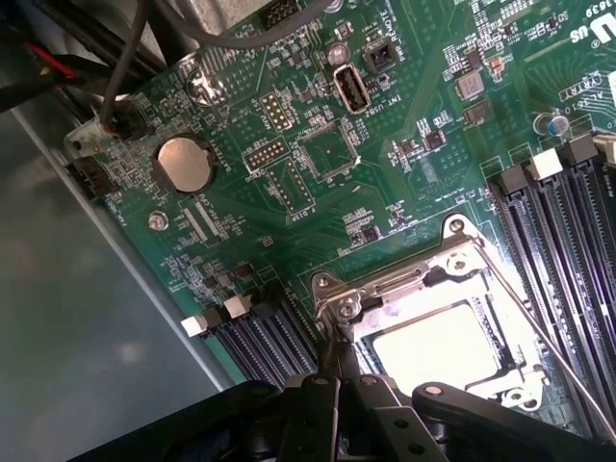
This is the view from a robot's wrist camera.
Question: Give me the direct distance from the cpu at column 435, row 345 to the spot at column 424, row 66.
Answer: 0.105 meters

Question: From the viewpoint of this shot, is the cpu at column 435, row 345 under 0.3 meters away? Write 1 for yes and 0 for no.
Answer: 1

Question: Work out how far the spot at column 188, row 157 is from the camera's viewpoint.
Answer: 0.136 meters

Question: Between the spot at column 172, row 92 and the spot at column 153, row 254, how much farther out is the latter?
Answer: 0.025 meters

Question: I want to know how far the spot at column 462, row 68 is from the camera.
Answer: 0.122 meters

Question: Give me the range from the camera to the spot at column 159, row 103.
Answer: 0.135 meters

